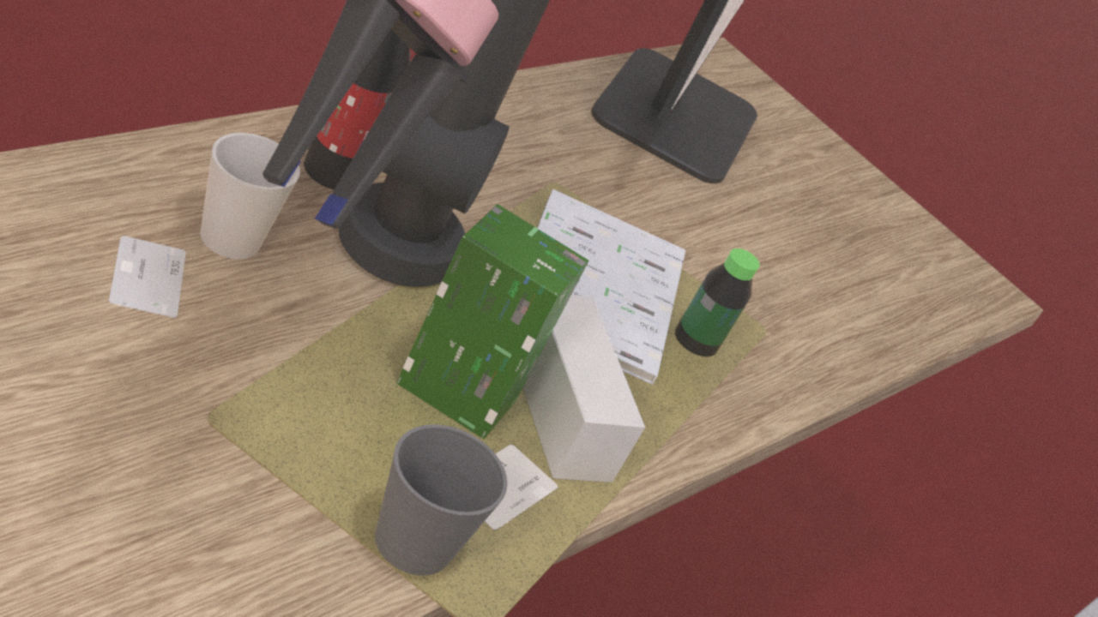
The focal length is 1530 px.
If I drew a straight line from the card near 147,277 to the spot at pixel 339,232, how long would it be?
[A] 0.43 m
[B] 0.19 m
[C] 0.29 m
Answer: [B] 0.19 m
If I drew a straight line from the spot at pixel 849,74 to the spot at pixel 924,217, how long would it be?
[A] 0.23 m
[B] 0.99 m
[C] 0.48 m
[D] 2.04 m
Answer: [D] 2.04 m
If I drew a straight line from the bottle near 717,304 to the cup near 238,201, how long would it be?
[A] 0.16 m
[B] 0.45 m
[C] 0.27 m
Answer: [B] 0.45 m
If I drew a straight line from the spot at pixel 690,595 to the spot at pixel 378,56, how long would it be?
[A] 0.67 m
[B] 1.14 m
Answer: [B] 1.14 m
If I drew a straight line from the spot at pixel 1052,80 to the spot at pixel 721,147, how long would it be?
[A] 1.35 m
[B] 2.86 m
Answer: [B] 2.86 m
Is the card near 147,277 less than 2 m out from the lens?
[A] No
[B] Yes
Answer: [B] Yes
